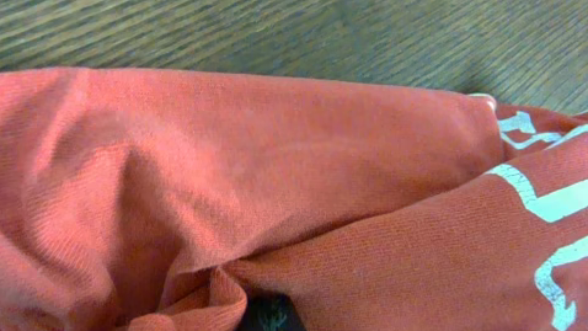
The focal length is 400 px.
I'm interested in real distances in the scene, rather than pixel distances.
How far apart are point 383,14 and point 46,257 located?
0.12m

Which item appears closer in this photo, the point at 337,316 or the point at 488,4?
the point at 337,316

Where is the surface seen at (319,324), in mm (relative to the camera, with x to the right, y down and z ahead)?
(6, 38, 95)

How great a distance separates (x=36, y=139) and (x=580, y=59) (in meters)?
0.23

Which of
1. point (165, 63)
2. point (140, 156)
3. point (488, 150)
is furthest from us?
point (488, 150)

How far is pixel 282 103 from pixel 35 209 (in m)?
0.06

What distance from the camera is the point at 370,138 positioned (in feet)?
0.37

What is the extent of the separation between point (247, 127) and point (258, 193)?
17mm

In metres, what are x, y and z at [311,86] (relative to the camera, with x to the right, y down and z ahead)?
(0.005, -0.021, 0.110)

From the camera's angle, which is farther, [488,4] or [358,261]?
[488,4]

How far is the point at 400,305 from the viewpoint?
101 mm

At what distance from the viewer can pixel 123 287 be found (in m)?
0.09

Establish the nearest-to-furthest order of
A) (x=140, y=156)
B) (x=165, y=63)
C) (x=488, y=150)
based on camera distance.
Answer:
(x=140, y=156), (x=165, y=63), (x=488, y=150)

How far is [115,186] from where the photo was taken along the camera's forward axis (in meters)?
0.08

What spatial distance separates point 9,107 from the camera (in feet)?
0.26

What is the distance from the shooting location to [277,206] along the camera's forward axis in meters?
0.10

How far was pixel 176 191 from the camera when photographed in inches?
3.36

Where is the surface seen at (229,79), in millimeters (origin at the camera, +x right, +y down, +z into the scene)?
(-16, -22, 101)

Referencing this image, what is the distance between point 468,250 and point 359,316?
1.39 inches

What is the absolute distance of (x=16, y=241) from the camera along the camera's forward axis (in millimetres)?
75

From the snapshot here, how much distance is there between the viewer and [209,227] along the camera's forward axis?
8.7 cm
